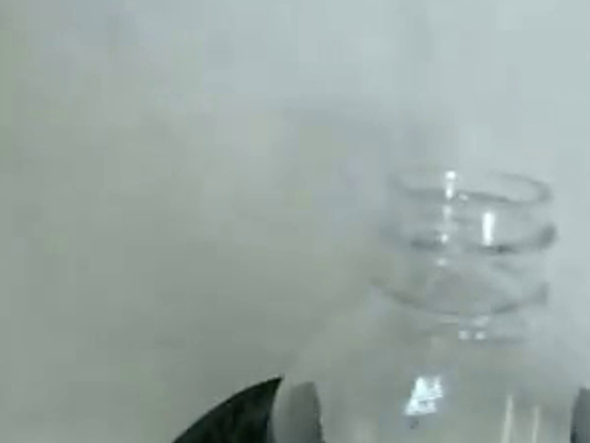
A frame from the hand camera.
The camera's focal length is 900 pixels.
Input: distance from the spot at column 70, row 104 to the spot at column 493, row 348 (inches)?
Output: 2.5 inches
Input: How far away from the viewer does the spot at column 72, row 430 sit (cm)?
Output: 14.6 centimeters
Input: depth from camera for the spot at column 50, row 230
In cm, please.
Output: 13.3 centimeters
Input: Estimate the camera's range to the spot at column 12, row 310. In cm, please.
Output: 13.8 centimeters
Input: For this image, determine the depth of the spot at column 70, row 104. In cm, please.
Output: 12.6 centimeters
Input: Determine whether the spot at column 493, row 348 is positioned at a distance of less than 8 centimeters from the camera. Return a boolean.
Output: false
